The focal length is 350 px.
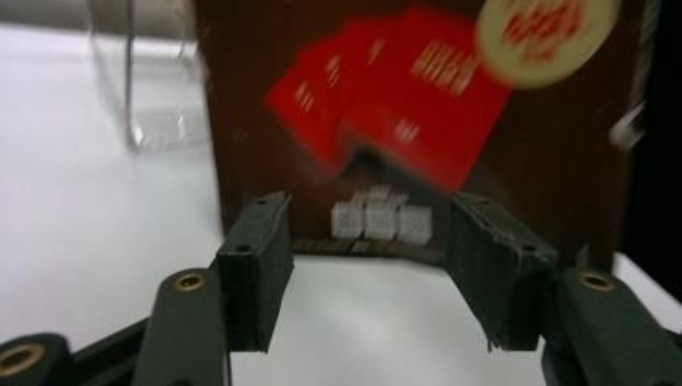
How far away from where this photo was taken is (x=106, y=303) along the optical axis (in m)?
0.18

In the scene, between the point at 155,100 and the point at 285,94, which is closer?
the point at 285,94

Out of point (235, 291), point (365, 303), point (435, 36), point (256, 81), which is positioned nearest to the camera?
point (235, 291)

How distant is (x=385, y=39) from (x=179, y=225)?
171 millimetres

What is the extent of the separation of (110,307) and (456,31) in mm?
222

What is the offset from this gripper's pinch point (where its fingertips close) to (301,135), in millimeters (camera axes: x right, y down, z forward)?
(-31, -40, 84)

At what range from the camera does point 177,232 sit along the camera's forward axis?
0.22 metres

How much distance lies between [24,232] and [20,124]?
95 millimetres

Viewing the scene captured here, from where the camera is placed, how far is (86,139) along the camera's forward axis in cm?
24.9

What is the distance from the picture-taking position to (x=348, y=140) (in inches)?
7.67

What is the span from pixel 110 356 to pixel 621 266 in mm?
526

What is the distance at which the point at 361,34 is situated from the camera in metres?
0.17

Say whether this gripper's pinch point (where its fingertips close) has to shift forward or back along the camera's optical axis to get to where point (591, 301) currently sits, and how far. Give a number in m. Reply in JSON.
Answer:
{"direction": "back", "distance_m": 0.054}

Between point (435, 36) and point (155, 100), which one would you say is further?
point (155, 100)

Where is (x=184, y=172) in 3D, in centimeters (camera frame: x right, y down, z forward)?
(-11.7, -1.5, 26.1)

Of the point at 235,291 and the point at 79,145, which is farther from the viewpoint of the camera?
the point at 79,145

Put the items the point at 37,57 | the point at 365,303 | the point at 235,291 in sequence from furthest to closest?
the point at 37,57
the point at 365,303
the point at 235,291

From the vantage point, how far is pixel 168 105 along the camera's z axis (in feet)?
1.00

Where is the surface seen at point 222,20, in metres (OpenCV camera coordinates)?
(-0.059, -0.088, 0.176)

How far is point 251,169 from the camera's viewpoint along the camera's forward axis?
20.8cm

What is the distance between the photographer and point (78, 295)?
179 millimetres

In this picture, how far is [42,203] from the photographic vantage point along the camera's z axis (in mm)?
205

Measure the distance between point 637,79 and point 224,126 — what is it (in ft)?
0.66

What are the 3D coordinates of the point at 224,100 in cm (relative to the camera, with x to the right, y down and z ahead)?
(-6.4, -5.2, 19.3)

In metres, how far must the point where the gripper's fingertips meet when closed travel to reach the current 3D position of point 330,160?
0.09

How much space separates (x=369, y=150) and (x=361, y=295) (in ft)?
0.35

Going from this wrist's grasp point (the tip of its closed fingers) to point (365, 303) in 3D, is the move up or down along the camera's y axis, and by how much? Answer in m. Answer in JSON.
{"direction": "down", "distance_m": 0.068}
